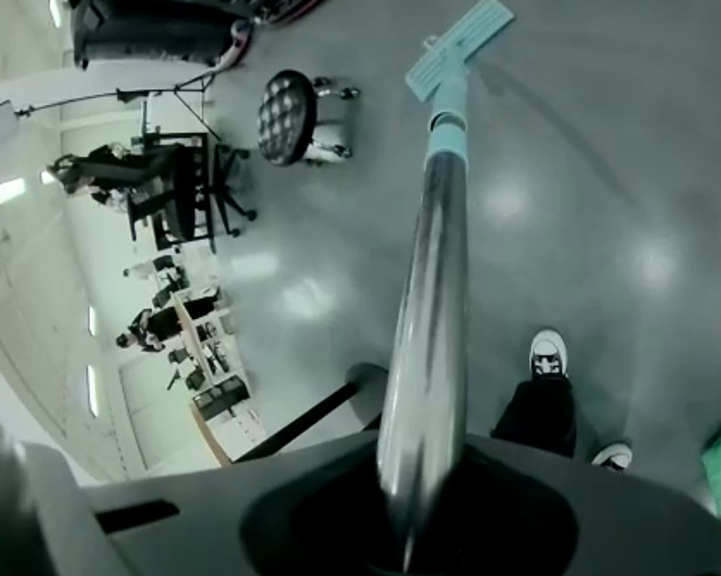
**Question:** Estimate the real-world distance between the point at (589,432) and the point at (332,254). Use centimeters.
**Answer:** Approximately 118.6 centimeters.

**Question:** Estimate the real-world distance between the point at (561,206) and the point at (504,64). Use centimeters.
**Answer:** Approximately 39.4 centimeters.

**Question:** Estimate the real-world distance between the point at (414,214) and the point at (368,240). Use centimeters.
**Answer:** Approximately 23.6 centimeters.

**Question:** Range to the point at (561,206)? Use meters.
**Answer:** The depth is 0.489 meters.

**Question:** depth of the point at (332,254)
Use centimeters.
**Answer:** Roughly 115.8 centimeters from the viewpoint.

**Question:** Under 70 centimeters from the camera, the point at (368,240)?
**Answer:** no

